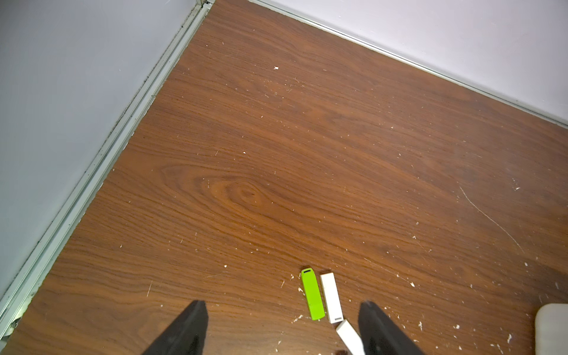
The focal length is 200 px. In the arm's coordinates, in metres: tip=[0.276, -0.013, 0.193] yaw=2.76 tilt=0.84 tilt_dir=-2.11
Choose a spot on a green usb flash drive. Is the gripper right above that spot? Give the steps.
Green usb flash drive: pixel (308, 275)
Spot straight below the gripper: (260, 278)
Offset right in the image ≈ 0.064 m
Offset up in the image ≈ 0.003 m
Image right, in the arm's axes = (cos(yaw), sin(yaw)) = (cos(2.76), sin(2.76)) = (-0.928, 0.372)
Image up, in the arm's axes = (-sin(yaw), cos(yaw)) = (-0.372, -0.928)
Move = offset right × image right + offset up × image up = 0.064 × (-0.928, 0.372) + 0.003 × (-0.372, -0.928) = (-0.061, 0.021) m
Target = tip + move = (0.276, -0.013) + (-0.061, 0.021) = (0.215, 0.008) m
Distance to move = √((-0.061)² + 0.021²) = 0.065 m
Lined up (within 0.02 m)? 0.065 ≥ 0.02, so no
